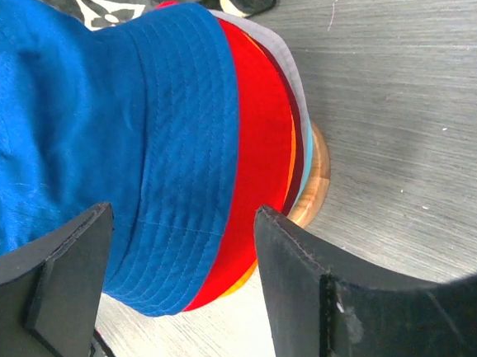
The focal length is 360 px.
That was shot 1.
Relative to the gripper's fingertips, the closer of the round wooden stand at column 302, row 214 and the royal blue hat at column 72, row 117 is the royal blue hat.
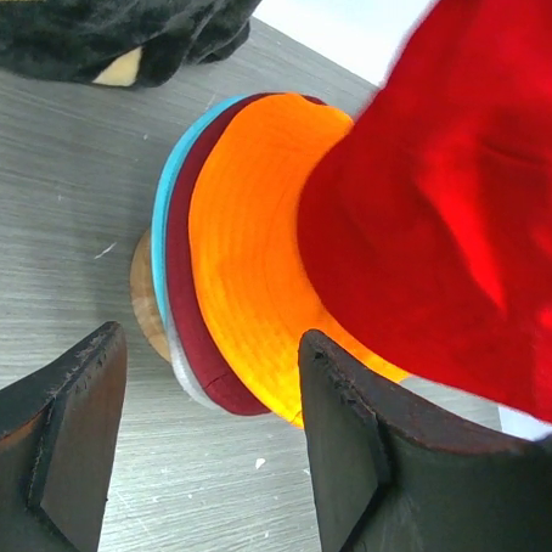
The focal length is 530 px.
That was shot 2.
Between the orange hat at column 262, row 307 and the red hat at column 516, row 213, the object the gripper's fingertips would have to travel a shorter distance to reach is the red hat.
